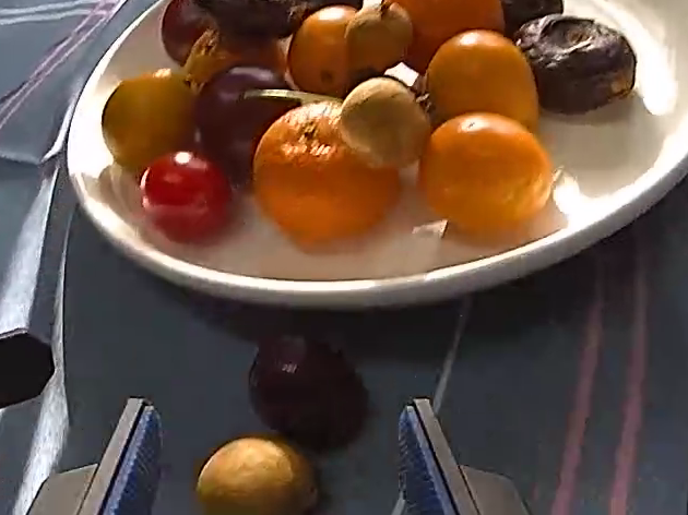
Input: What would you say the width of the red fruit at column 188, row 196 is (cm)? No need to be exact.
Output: roughly 3 centimeters
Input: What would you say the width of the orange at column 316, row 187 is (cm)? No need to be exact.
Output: roughly 4 centimeters
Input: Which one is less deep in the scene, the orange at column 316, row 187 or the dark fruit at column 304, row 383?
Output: the dark fruit
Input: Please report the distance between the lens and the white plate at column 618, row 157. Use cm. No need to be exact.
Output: roughly 20 centimeters
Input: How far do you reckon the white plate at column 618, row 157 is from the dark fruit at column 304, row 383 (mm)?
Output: roughly 123 millimeters
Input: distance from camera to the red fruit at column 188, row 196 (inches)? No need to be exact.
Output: roughly 8 inches
